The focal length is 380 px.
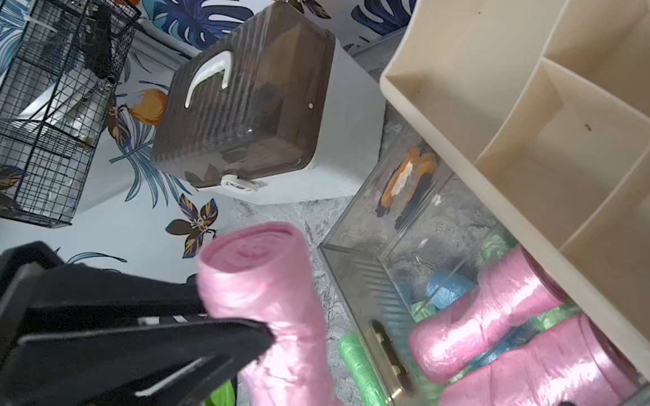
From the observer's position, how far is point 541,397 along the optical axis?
0.539ft

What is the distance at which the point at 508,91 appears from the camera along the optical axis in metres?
0.190

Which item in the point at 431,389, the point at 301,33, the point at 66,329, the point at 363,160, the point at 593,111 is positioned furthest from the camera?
the point at 363,160

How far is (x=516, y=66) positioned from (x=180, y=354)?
0.202 meters

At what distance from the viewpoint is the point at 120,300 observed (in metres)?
0.169

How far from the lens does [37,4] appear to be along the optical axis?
715 millimetres

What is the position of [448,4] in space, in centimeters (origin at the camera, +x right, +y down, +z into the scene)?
(7.1, -10.6, 20.9)

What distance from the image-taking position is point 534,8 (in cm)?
19.0

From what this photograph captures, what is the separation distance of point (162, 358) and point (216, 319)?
22 millimetres

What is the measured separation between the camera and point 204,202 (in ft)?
2.997

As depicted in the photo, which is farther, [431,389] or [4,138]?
[4,138]

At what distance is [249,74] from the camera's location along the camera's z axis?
1.530 ft

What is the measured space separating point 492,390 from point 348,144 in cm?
38.2

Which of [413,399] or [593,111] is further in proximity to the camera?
[413,399]

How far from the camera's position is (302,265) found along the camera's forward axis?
0.165 meters

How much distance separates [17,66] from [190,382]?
2.408ft

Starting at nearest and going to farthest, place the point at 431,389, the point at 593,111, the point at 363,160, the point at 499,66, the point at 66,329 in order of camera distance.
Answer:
the point at 593,111 → the point at 66,329 → the point at 499,66 → the point at 431,389 → the point at 363,160

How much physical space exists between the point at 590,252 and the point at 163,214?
2.768ft

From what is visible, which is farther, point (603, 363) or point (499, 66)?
point (499, 66)

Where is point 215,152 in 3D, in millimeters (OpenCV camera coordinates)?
(-136, -60, 514)

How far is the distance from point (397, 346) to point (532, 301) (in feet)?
0.307

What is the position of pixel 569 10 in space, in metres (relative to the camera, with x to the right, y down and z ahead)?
(0.093, -0.069, 0.132)

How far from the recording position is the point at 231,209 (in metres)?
0.886
